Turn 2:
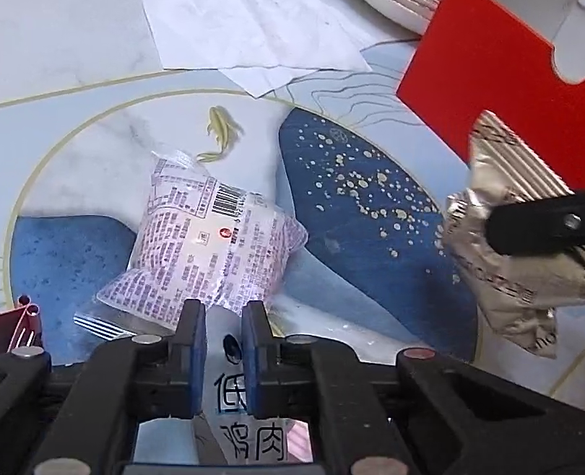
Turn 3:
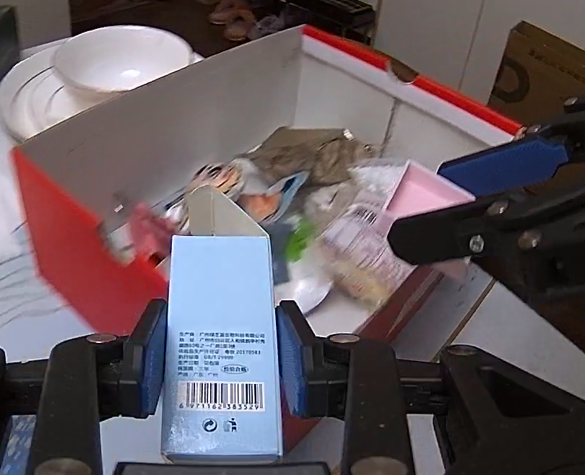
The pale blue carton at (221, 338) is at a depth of 14.2cm.
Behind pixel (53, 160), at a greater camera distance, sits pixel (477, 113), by 8.0cm.
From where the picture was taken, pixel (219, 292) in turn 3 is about 15.1cm away.
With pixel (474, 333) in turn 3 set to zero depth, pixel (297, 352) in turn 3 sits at -25.0cm.
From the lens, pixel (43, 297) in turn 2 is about 21.6cm away.
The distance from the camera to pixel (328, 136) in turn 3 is 40.1cm.
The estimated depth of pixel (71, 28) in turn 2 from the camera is 33.4cm.
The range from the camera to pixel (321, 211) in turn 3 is 35.9cm.
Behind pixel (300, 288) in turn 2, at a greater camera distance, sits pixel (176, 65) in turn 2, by 7.8cm.
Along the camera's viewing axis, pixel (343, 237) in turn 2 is 29.3cm out.
